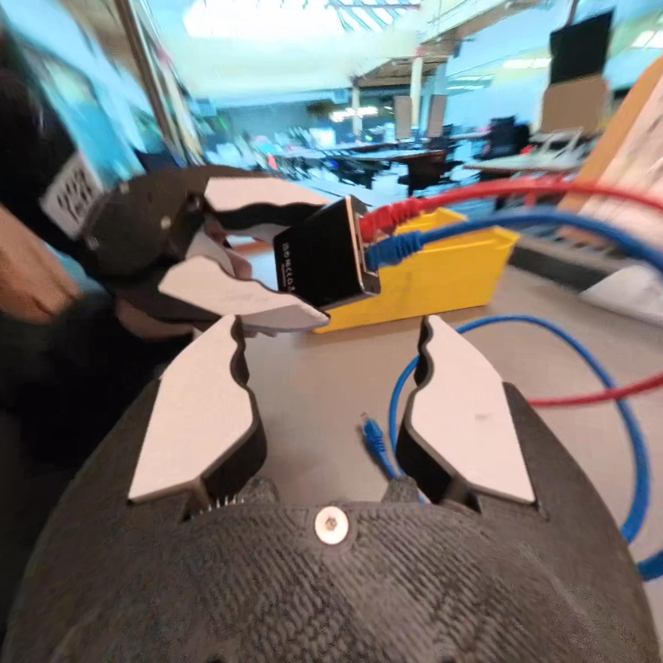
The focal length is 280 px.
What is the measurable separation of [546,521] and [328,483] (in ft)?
0.625

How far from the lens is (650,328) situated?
33.9cm

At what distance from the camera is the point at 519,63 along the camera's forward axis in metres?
4.707

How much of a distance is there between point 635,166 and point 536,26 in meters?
6.964

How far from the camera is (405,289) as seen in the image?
370 millimetres

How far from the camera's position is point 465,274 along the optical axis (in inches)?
14.69

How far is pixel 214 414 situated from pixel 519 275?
56.4 centimetres

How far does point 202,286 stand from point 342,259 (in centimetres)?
7.6

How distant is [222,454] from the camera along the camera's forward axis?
6.5 cm

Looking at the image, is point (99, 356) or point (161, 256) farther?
point (99, 356)

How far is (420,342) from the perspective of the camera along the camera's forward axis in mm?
119

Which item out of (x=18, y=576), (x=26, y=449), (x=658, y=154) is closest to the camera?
(x=18, y=576)

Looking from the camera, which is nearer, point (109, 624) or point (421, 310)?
point (109, 624)

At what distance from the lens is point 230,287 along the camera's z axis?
147mm

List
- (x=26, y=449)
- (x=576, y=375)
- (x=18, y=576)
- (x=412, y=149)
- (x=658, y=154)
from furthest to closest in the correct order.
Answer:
(x=412, y=149) → (x=658, y=154) → (x=576, y=375) → (x=26, y=449) → (x=18, y=576)

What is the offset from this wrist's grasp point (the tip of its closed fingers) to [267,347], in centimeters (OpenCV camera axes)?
(-8.7, 3.0, 23.3)

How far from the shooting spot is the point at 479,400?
8.0cm

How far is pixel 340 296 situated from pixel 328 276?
0.013 m

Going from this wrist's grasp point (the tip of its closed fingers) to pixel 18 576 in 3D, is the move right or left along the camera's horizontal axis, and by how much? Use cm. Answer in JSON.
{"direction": "left", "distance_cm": 17.3}

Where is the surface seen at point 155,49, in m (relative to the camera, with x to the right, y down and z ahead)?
(-2.695, -4.313, 4.260)

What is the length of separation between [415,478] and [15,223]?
90.7cm

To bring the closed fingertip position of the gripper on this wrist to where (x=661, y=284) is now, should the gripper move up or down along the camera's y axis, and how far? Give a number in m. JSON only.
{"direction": "up", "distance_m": 0.062}

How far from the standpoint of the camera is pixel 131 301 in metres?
0.148

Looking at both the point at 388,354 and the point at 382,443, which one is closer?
the point at 382,443

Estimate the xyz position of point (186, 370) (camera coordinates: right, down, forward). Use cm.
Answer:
(-4.7, 1.3, 9.0)

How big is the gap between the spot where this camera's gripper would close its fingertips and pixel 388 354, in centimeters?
21.4

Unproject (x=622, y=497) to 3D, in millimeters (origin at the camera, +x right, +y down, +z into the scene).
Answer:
(201, 114, 192)
